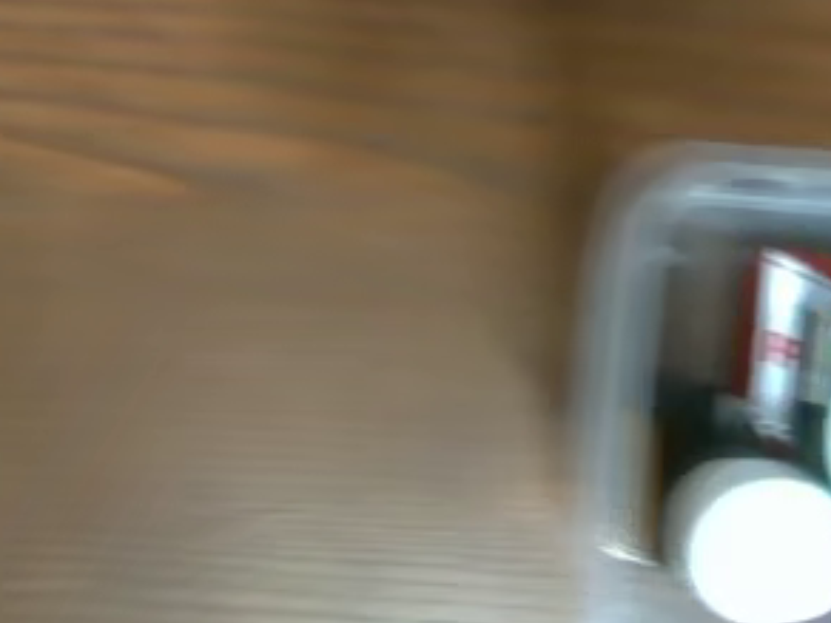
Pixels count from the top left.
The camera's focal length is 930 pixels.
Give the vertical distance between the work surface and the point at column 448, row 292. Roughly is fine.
approximately 0cm
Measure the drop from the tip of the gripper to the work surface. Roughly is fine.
approximately 20cm
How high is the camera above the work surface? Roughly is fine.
approximately 30cm
